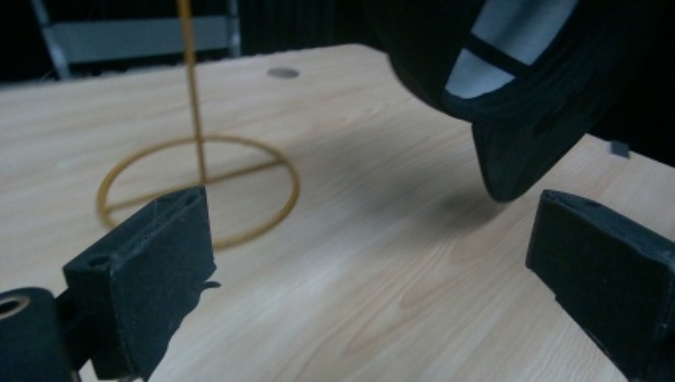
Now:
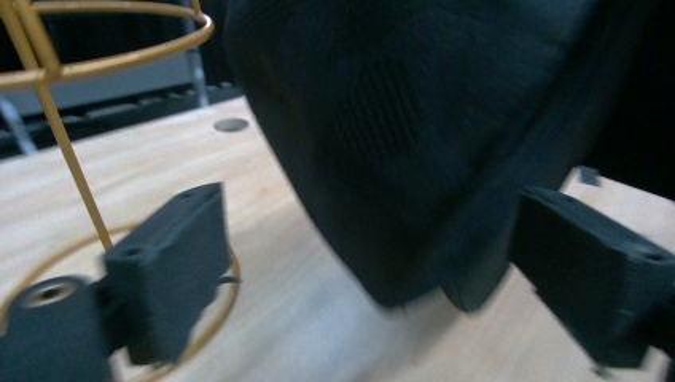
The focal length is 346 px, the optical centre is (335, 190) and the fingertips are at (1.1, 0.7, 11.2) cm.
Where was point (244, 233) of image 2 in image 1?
[299, 155]
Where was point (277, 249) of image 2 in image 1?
[331, 169]
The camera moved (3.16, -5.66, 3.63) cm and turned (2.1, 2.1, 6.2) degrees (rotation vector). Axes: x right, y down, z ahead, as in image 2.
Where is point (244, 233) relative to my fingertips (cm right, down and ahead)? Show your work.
Same point in image 1: (299, 155)
Lens distortion: small
With the camera's turn undone = (299, 155) rotated by (-2.1, -2.1, -6.2) degrees = (283, 172)
Shift in y = 172 - 233 = -61 px
Pixels from centre = 172 - 190 = -18 px
Depth = (focal length * move down - pixels from centre * move ahead) / shift = (346 * (-5.66) - (-18) * 3.63) / (-61) = (-1958.36 - (-65.34)) / (-61) = -1893.02 / (-61) = 31.0 cm
Right of the camera = (x - centre x) * depth / focal length = (244 - 335) * 31.0 / 346 = -8.2 cm
Down from the camera = (y - centre y) * depth / focal length = (233 - 190) * 31.0 / 346 = 3.9 cm
Offset = (right, down, depth) - fingertips = (-8.2, 3.9, 31.0) - (1.1, 0.7, 11.2) = (-9.3, 3.2, 19.8) cm
Is that point where the fingertips would close? no
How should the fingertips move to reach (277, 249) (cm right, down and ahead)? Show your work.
Same point in image 1: (331, 169)
Lens distortion: small
With the camera's turn undone = (331, 169) rotated by (-2.1, -2.1, -6.2) degrees = (317, 183)
Shift in y = 183 - 249 = -66 px
Pixels from centre = 183 - 190 = -7 px
Depth = (focal length * move down - pixels from centre * move ahead) / shift = (346 * (-5.66) - (-7) * 3.63) / (-66) = (-1958.36 - (-25.41)) / (-66) = -1932.95 / (-66) = 29.3 cm
Right of the camera = (x - centre x) * depth / focal length = (277 - 335) * 29.3 / 346 = -4.9 cm
Down from the camera = (y - centre y) * depth / focal length = (249 - 190) * 29.3 / 346 = 5.0 cm
Offset = (right, down, depth) - fingertips = (-4.9, 5.0, 29.3) - (1.1, 0.7, 11.2) = (-6.0, 4.3, 18.1) cm
Is that point where the fingertips would close? no
